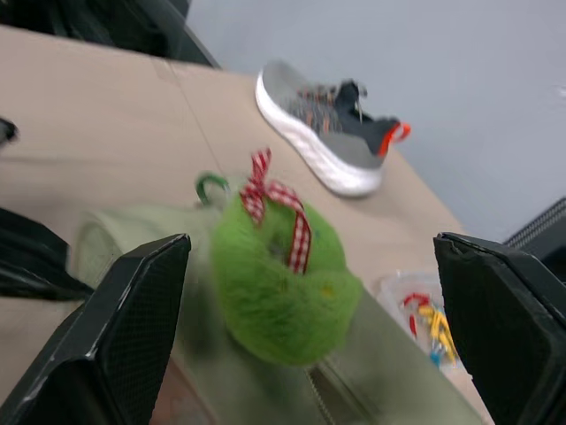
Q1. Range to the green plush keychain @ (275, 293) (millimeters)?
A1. 111

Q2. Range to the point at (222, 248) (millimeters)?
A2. 115

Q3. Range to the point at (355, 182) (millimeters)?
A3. 451

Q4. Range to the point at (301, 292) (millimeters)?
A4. 116

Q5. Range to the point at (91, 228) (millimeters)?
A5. 125

